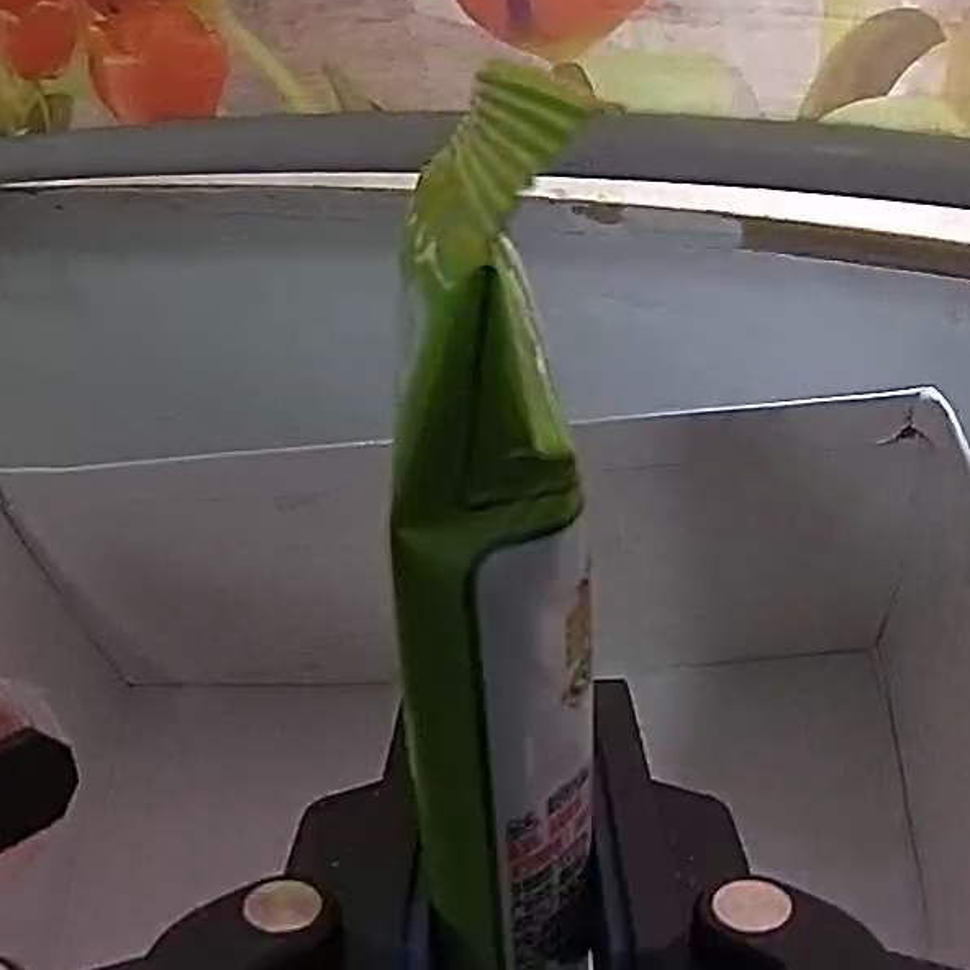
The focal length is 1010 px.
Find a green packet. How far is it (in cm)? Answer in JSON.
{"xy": [490, 508], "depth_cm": 6.6}
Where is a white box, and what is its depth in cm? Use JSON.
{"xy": [810, 611], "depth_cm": 30.3}
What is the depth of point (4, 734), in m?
0.163
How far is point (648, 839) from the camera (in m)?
0.087
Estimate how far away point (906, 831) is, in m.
0.274
